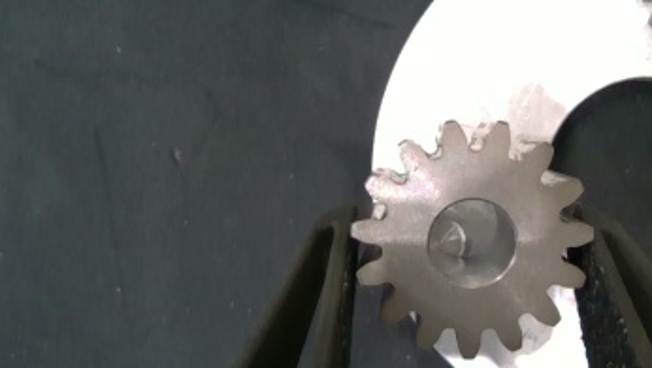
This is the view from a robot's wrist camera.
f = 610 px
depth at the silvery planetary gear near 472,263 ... 10.8 cm
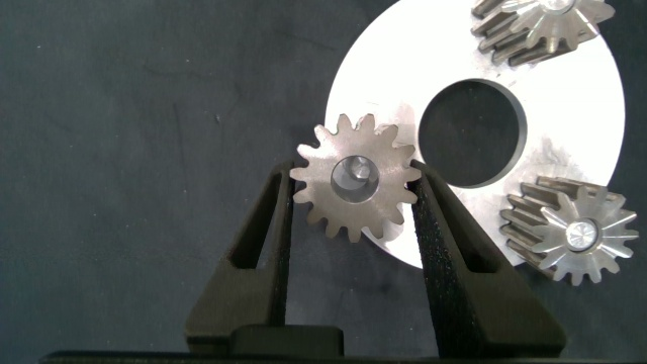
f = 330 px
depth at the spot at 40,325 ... 18.1 cm
